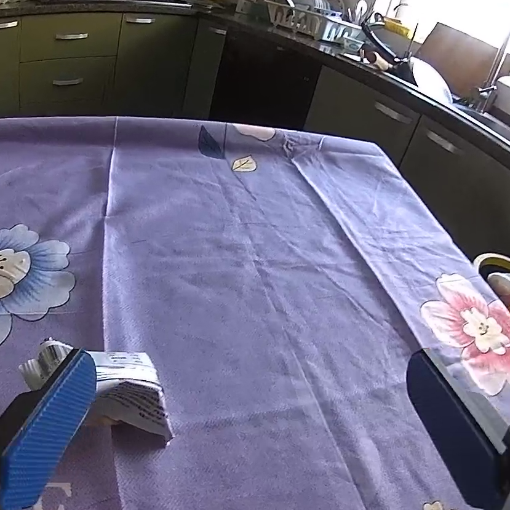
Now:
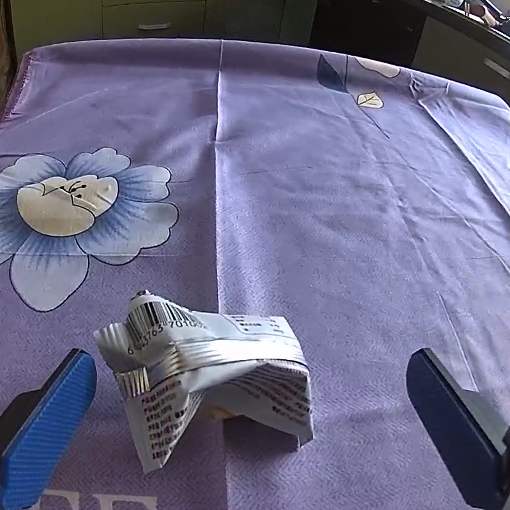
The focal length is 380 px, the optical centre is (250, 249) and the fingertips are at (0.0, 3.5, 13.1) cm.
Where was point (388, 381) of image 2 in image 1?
[235, 397]
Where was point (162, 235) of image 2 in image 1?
[64, 297]
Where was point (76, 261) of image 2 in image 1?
[2, 318]
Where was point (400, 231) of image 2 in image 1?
[253, 282]
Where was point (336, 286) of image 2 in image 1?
[195, 329]
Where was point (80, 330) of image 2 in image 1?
[10, 369]
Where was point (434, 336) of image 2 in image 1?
[277, 363]
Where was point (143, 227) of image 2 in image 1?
[50, 291]
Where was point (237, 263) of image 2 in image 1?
[119, 316]
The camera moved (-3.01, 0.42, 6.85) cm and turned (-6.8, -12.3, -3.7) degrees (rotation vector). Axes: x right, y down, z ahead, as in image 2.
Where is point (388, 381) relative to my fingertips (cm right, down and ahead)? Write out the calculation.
In image 1: (235, 397)
Lens distortion: too large to triangulate
Estimated depth ≈ 16.3 cm
Right of the camera ≈ 6.5 cm
Down from the camera ≈ 6.2 cm
From the fingertips = (right, down, depth) - fingertips = (6.5, 6.2, 16.3) - (0.0, 3.5, 13.1) = (6.5, 2.7, 3.2) cm
Between the fingers? no
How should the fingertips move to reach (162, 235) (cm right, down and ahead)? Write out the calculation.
In image 1: (64, 297)
Lens distortion: too large to triangulate
Estimated depth ≈ 20.5 cm
Right of the camera = (x - centre x) × depth / focal length = (162 - 250) × 20.5 / 380 = -4.7 cm
Down from the camera = (y - centre y) × depth / focal length = (235 - 249) × 20.5 / 380 = -0.8 cm
From the fingertips = (right, down, depth) - fingertips = (-4.7, -0.8, 20.5) - (0.0, 3.5, 13.1) = (-4.7, -4.3, 7.4) cm
Between the fingers? no
